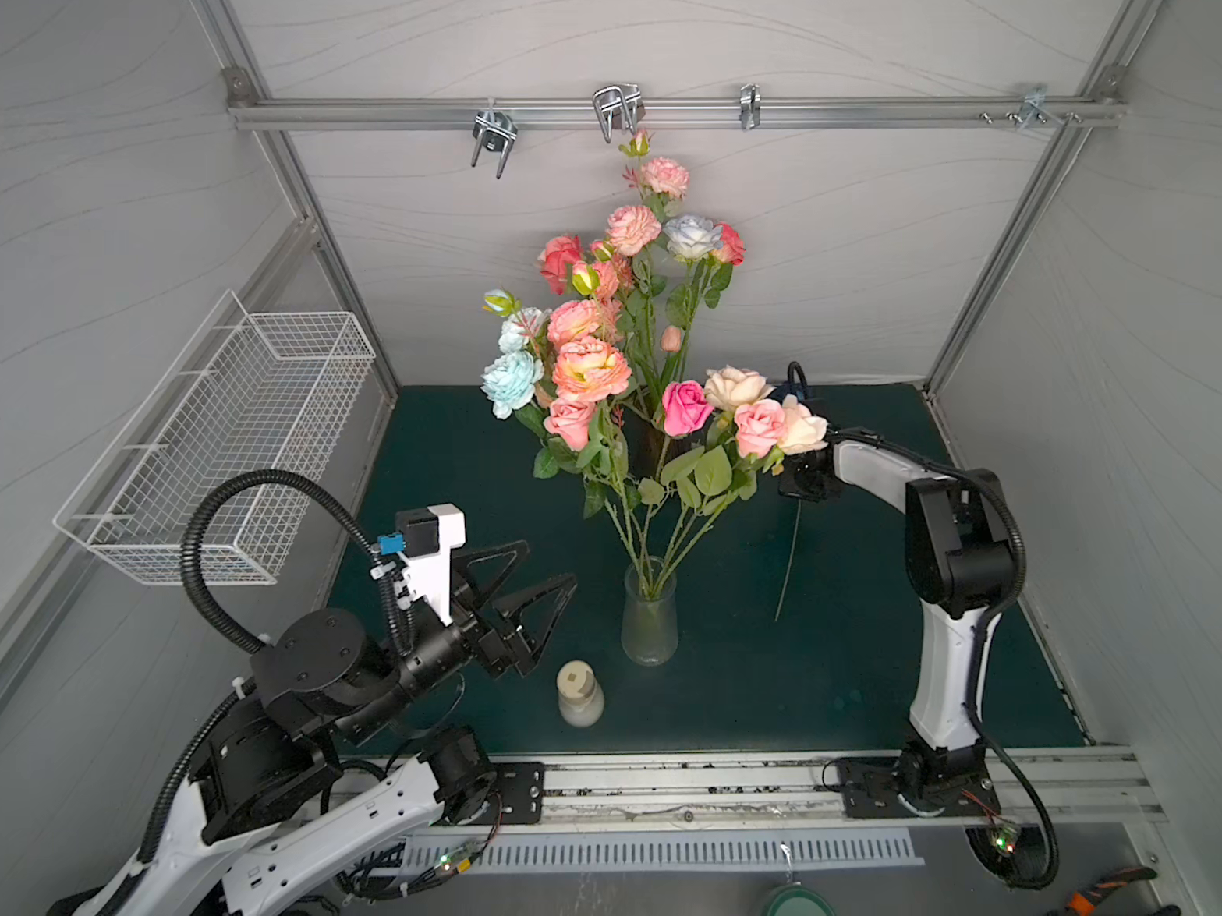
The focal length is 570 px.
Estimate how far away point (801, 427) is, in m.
0.609
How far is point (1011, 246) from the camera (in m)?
1.003
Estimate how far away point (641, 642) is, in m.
0.877
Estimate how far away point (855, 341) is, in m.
1.190
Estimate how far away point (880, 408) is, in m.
1.229
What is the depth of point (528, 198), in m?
0.957
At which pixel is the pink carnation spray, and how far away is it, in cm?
(614, 273), 80.2 cm
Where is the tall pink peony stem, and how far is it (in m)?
(634, 231), 0.760 m
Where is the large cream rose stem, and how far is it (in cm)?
(805, 433), 61.7 cm
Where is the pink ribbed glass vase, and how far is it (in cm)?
(660, 449), 63.7 cm
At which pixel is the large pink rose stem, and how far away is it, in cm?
(561, 253), 83.2 cm
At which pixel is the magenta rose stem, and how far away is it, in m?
(687, 407), 0.583 m
